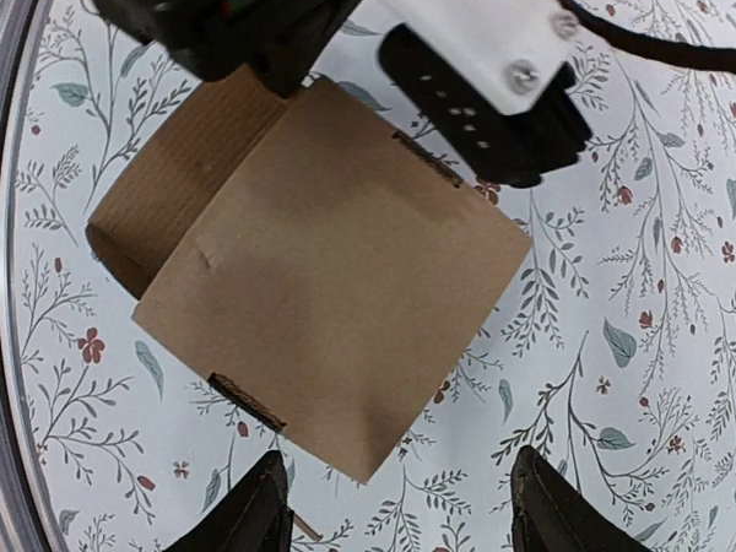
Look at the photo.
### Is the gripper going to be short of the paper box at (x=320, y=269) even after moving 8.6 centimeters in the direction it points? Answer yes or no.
No.

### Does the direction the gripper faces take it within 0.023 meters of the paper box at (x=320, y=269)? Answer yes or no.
No.

